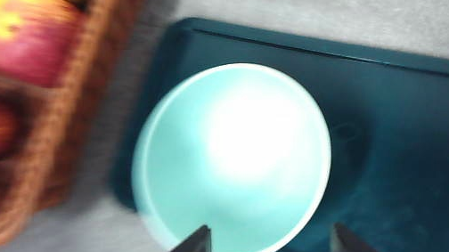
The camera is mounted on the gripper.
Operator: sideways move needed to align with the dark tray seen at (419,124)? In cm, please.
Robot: right 10
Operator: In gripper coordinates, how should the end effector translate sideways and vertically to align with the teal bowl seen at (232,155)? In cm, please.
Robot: left 3 / down 5
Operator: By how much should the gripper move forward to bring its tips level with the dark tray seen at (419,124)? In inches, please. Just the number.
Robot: 6
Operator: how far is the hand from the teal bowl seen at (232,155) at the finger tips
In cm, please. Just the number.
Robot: 18
